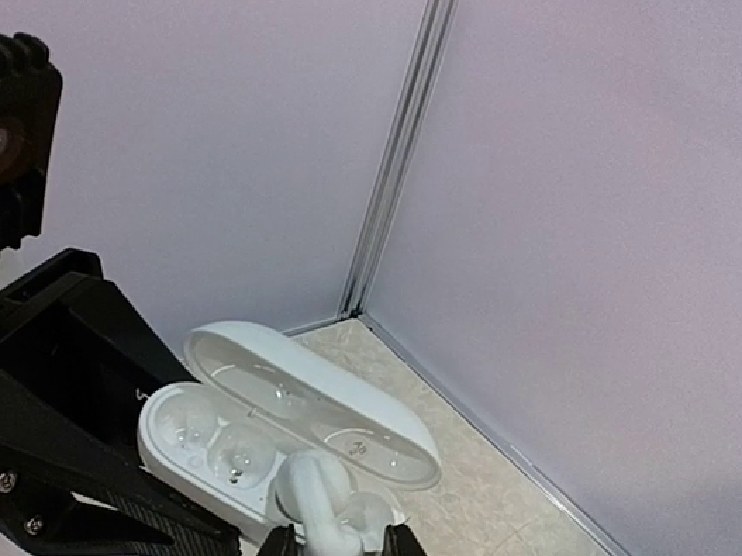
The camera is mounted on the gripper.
Operator: Picture a shutter sliding up over the image from the bottom. Which gets covered first: the lid or the earbud at [313, 487]?
Robot: the earbud
Operator: Printing this photo line by line beginning at the top, would the earbud at [313, 487] start printing earlier than the lid?
Robot: no
Operator: To slide the white charging case at [216, 438] away from the centre of the photo, which side of it should I push, left or right?
Robot: right
